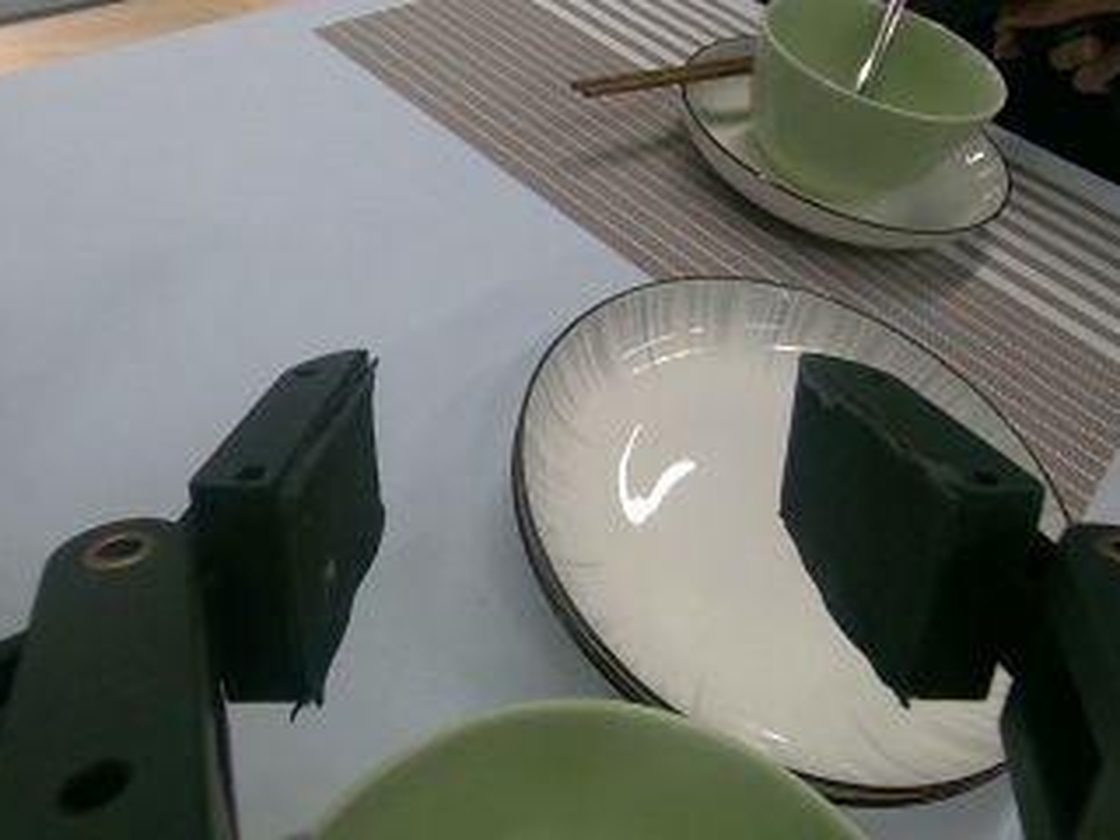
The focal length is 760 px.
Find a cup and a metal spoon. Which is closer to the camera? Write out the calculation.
Cup: at (852, 145), depth ≈ 35.3 cm
Metal spoon: at (866, 75), depth ≈ 40.9 cm
Compare the depths: 35.3 < 40.9
Answer: cup
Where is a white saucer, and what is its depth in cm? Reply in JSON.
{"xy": [918, 218], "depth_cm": 39.0}
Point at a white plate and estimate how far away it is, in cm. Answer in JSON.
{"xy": [652, 442], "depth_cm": 26.9}
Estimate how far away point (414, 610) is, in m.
0.23
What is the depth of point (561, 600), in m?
0.20
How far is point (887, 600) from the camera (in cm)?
8.5
